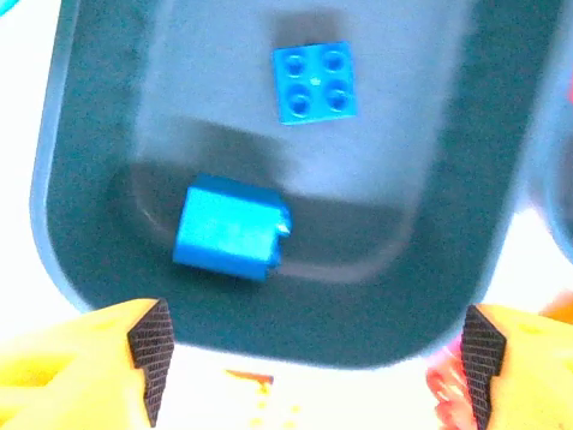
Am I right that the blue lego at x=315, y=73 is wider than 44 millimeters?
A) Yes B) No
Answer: B) No
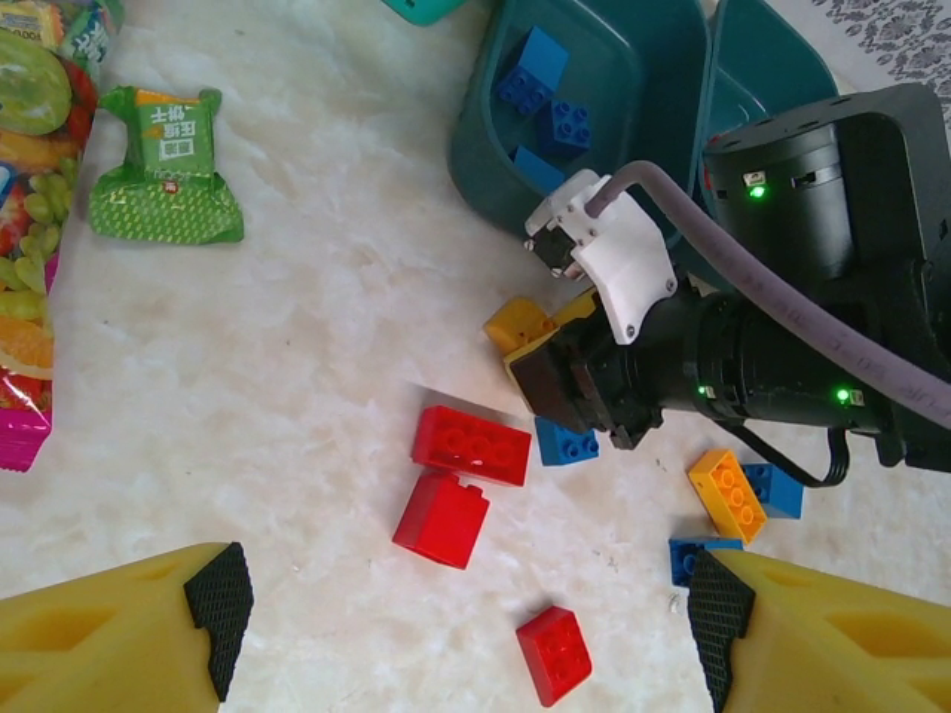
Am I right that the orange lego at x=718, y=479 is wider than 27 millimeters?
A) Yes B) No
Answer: A) Yes
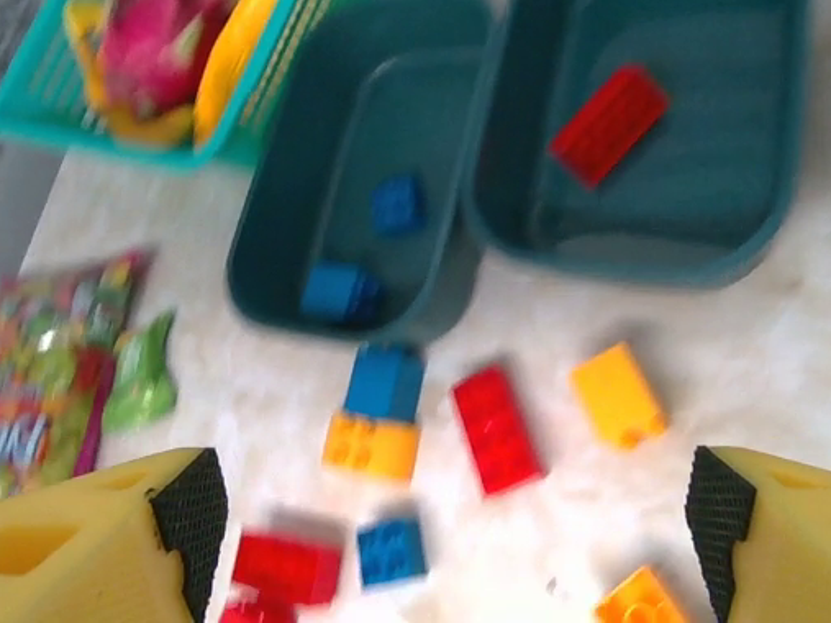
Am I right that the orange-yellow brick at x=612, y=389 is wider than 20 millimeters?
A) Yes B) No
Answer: A) Yes
